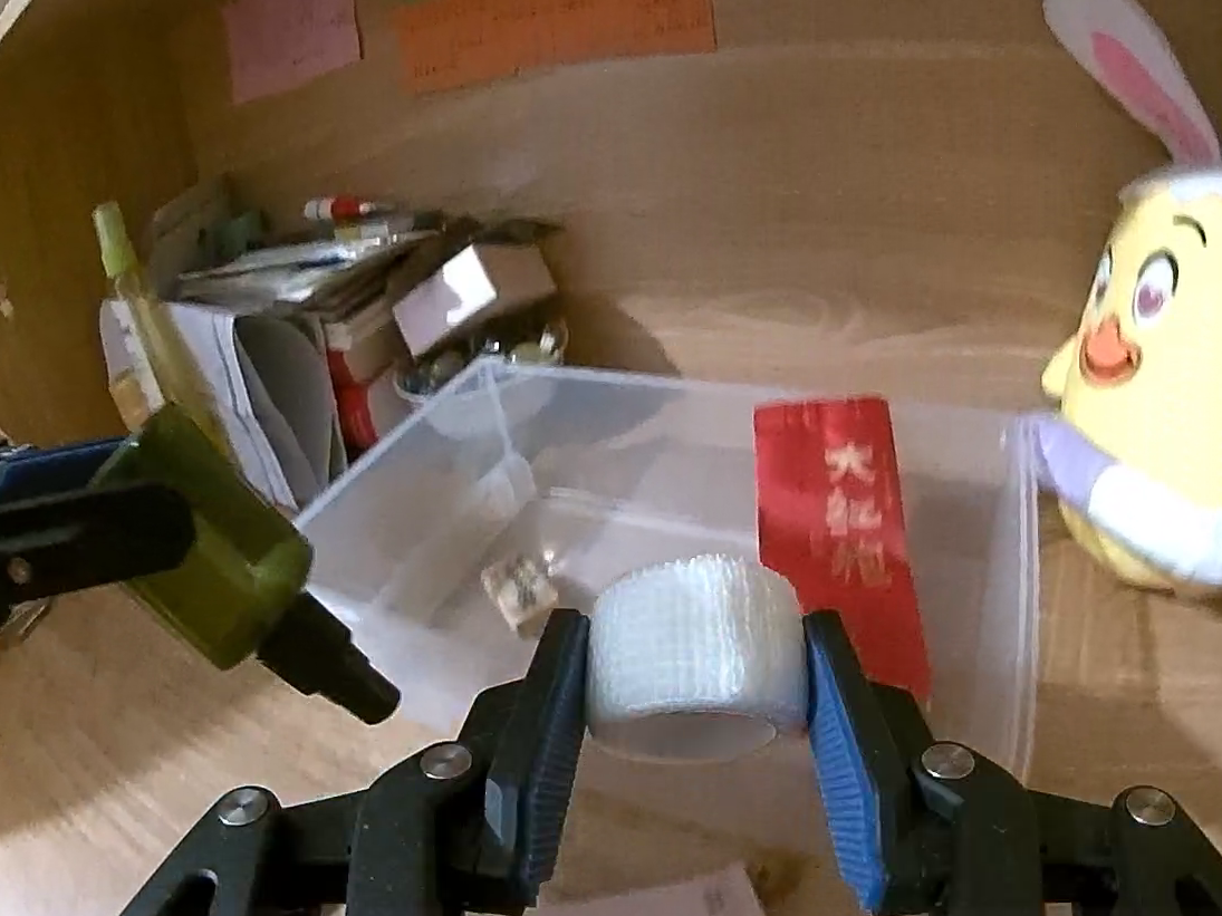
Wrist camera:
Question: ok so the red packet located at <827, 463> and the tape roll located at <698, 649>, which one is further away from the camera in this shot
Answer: That would be the red packet.

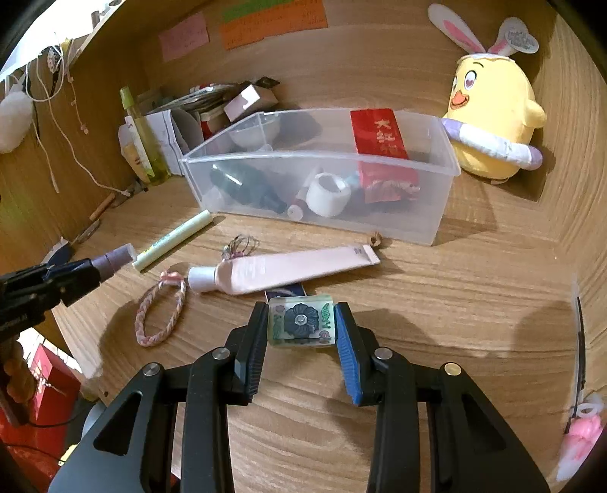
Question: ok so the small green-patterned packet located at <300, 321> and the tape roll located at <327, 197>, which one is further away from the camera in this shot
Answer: That would be the tape roll.

